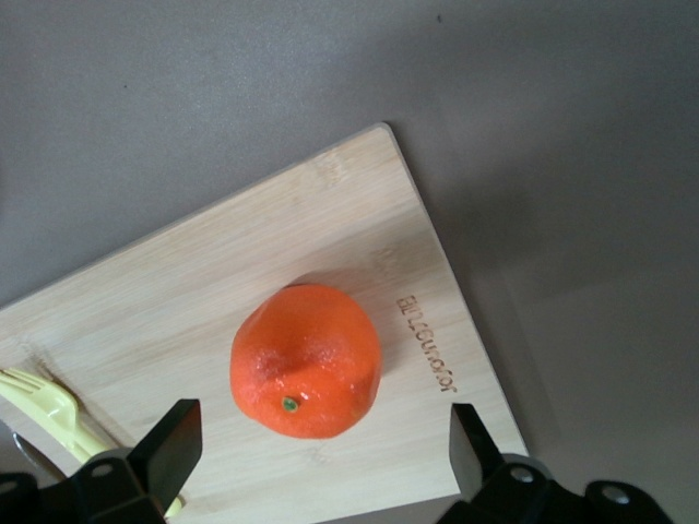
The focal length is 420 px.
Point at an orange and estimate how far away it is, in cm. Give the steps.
Pixel: (306, 360)
Endpoints: (305, 284), (305, 438)
Apparent size = 438 - 284 = 154 px
Physical size ≈ 7.2 cm
Depth = focal length × physical size / apparent size = 420 × 7.2 / 154 = 19.6 cm
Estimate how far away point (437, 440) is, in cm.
26.7
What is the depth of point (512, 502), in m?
0.095
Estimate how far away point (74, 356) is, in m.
0.266
